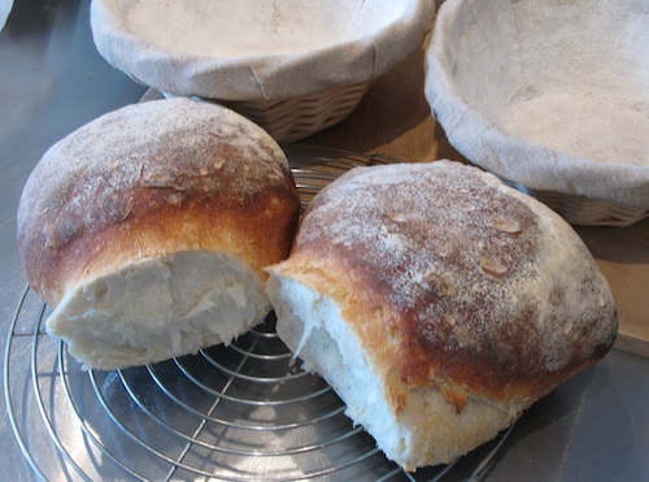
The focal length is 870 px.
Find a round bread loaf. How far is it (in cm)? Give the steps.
Pixel: (439, 304)
Edges: (270, 270), (613, 341)
Apparent size = sqrt((613 - 270)**2 + (341 - 270)**2) = 350 px
Physical size ~ 18.5 cm
Depth = focal length * physical size / apparent size = 870 * 18.5 / 350 = 46.0 cm
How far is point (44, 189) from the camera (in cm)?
49.6
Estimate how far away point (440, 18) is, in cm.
62.2
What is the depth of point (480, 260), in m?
0.46
